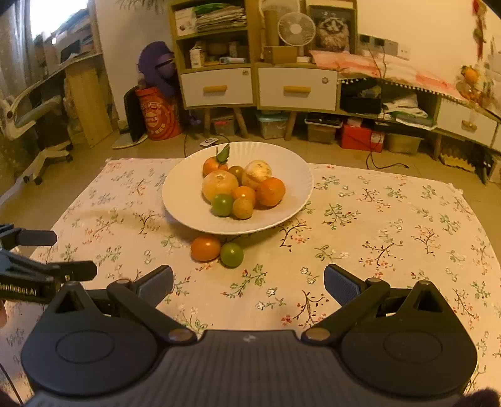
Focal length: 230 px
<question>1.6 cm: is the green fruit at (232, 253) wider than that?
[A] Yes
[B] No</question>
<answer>[A]</answer>
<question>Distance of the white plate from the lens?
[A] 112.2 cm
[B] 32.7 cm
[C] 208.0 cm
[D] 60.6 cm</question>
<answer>[B]</answer>
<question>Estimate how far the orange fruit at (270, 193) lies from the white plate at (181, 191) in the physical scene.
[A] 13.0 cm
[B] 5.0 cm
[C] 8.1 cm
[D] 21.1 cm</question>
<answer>[A]</answer>
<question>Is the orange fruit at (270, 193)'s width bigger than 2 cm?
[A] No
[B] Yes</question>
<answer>[B]</answer>
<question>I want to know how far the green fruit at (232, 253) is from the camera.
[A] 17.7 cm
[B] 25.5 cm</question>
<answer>[B]</answer>
